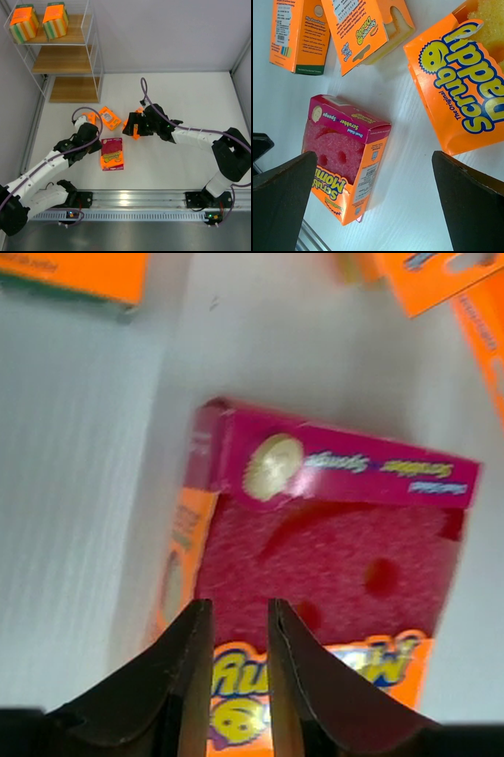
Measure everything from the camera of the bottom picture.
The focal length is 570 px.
- L/R offset to the pink pack located at (323, 562): Right: 3 centimeters.
- camera range to the pink pack located at (323, 562): 20 centimeters.
